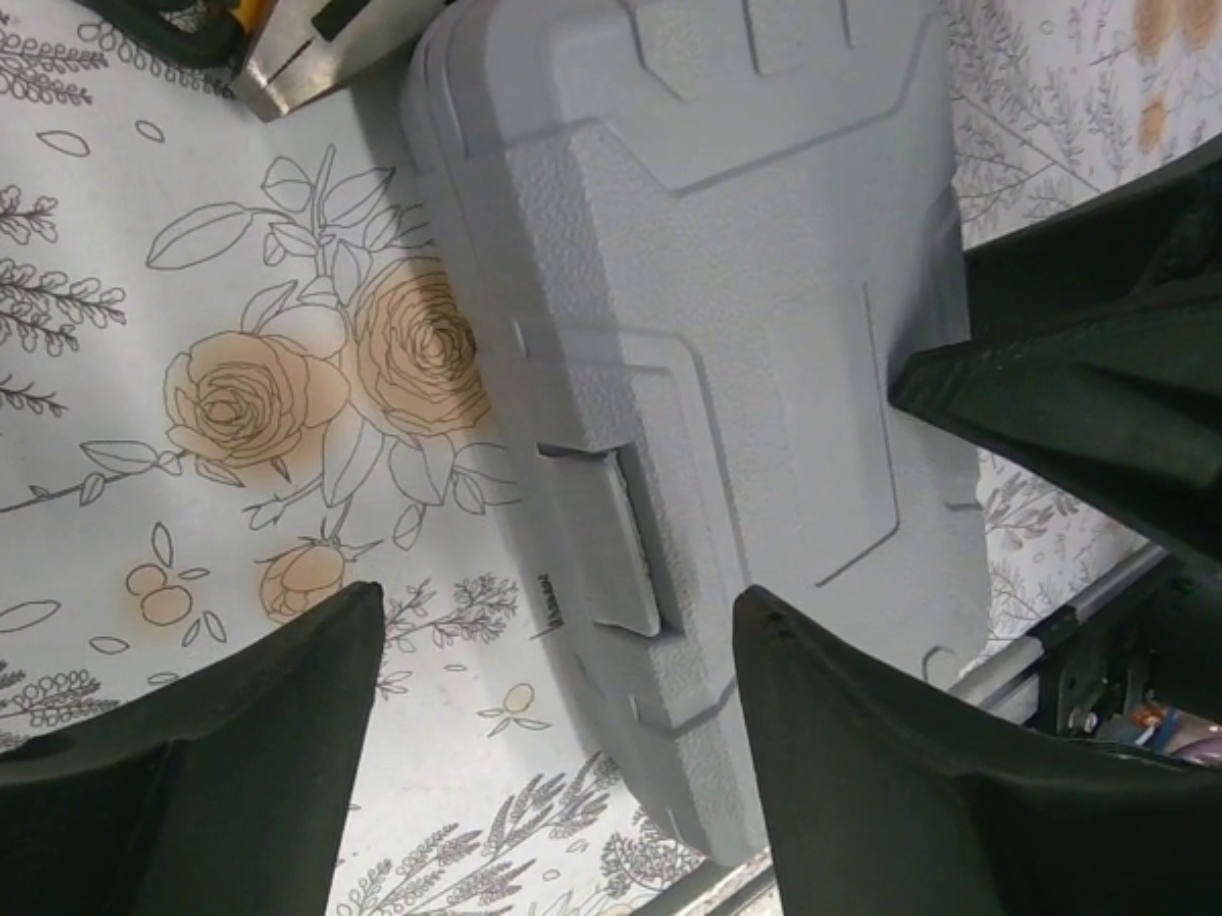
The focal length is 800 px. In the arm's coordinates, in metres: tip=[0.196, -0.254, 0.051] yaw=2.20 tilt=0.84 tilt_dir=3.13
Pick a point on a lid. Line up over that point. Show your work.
Lid: pixel (733, 347)
Spot straight below the gripper: (455, 546)
Error right in the picture: about 0.036 m
Error up in the picture: about 0.046 m
Picture right, in the arm's axes = (cos(yaw), sin(yaw)) = (cos(2.20), sin(2.20)) = (-0.589, 0.808)
Picture up, in the arm's axes = (-sin(yaw), cos(yaw)) = (-0.808, -0.589)
Move = error right * picture right + error up * picture up = 0.036 * (-0.589, 0.808) + 0.046 * (-0.808, -0.589) = (-0.058, 0.002) m
New position = tip + move = (0.196, -0.254) + (-0.058, 0.002) = (0.138, -0.252) m
Distance to move = sqrt((-0.058)^2 + 0.002^2) = 0.058 m
Lined up already (within 0.02 m)? 0.058 >= 0.02, so no
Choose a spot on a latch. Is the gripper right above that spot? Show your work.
Latch: pixel (600, 547)
Spot straight below the gripper: (455, 546)
Error right in the picture: about 0.013 m
Error up in the picture: about 0.006 m
Picture right, in the arm's axes = (cos(yaw), sin(yaw)) = (cos(2.20), sin(2.20)) = (-0.589, 0.808)
Picture up, in the arm's axes = (-sin(yaw), cos(yaw)) = (-0.808, -0.589)
Move = error right * picture right + error up * picture up = 0.013 * (-0.589, 0.808) + 0.006 * (-0.808, -0.589) = (-0.013, 0.007) m
New position = tip + move = (0.196, -0.254) + (-0.013, 0.007) = (0.183, -0.247) m
Distance to move = sqrt((-0.013)^2 + 0.007^2) = 0.015 m
Lined up (within 0.02 m)? 0.015 < 0.02, so yes
